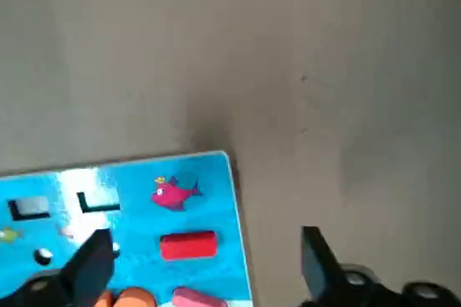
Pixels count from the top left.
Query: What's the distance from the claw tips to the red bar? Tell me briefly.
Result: 1.5 inches.
